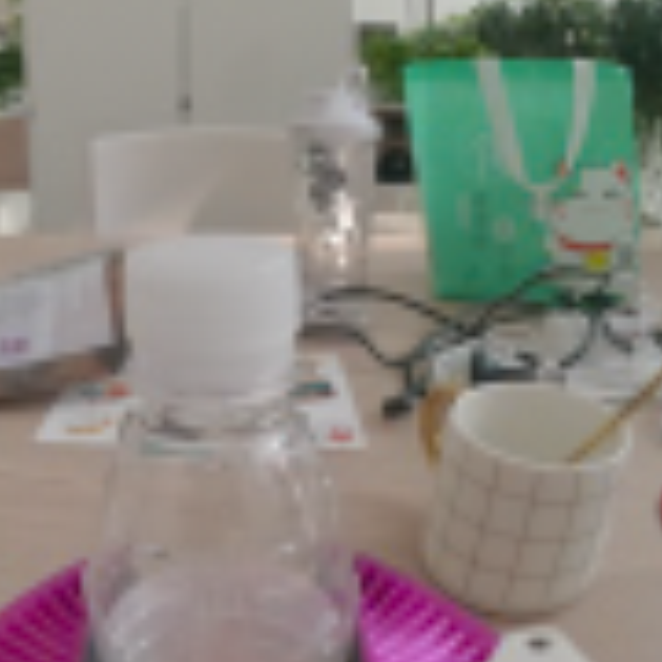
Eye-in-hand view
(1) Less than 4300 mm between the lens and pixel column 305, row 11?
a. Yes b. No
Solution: a
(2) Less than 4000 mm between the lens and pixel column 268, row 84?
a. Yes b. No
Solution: a
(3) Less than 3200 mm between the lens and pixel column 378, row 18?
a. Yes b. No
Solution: b
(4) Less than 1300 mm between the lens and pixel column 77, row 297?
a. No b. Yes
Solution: b
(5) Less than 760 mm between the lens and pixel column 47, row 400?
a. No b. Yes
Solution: b
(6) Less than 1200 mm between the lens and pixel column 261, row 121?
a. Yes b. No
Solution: b
